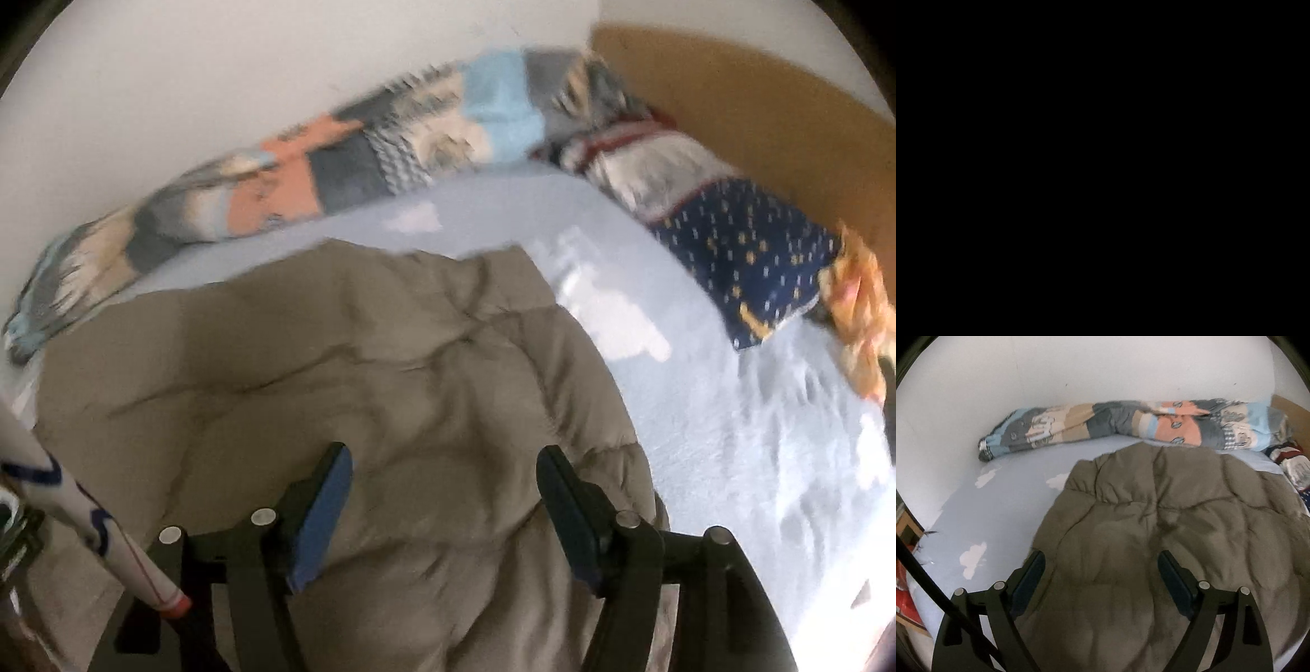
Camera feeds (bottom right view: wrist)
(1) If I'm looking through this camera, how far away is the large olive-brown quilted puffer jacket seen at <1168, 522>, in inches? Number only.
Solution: 5.7
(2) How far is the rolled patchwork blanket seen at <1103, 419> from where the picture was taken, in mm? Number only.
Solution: 549
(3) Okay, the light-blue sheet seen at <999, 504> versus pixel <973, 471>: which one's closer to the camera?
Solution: light-blue sheet seen at <999, 504>
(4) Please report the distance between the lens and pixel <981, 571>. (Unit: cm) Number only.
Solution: 23.3
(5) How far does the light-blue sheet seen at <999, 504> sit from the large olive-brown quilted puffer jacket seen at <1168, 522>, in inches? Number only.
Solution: 16.5
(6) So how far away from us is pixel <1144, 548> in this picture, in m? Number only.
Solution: 0.136
